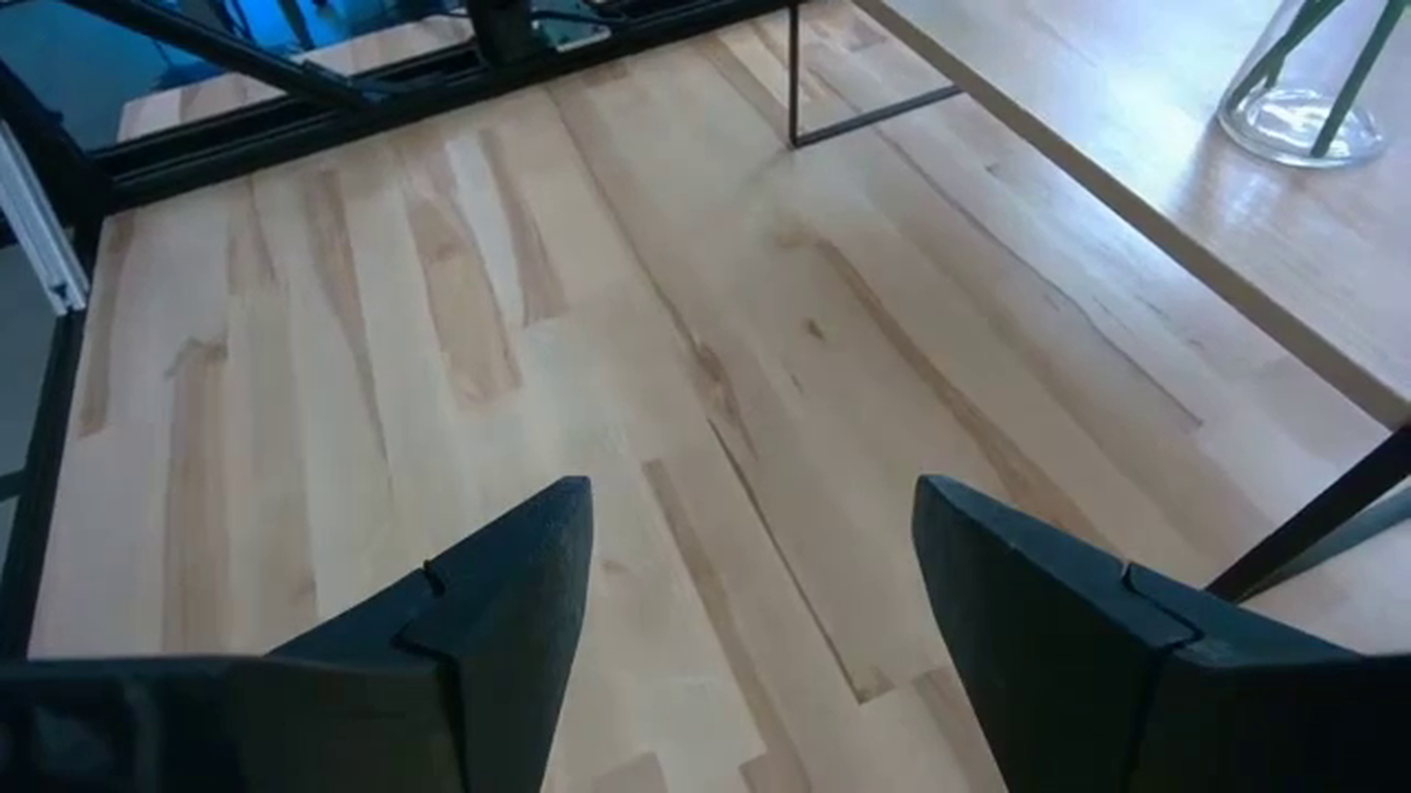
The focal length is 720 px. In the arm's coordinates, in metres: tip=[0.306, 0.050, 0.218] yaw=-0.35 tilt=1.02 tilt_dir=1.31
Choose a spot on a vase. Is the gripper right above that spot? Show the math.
Vase: at (1310, 91)
Where the gripper would land: (813, 775)
Gap right in the picture ≈ 0.207 m
Gap up in the picture ≈ 0.198 m
Picture right, in the arm's axes = (cos(yaw), sin(yaw)) = (cos(-0.35), sin(-0.35)) = (0.939, -0.343)
Picture up, in the arm's axes = (-sin(yaw), cos(yaw)) = (0.343, 0.939)
Move = gap right · picture right + gap up · picture up = 0.207 · (0.939, -0.343) + 0.198 · (0.343, 0.939) = (0.262, 0.115) m
Target = tip + move = (0.306, 0.050) + (0.262, 0.115) = (0.568, 0.165) m
Length of the move = √(0.262² + 0.115²) = 0.286 m
Lined up (within 0.02 m)? 0.286 ≥ 0.02, so no
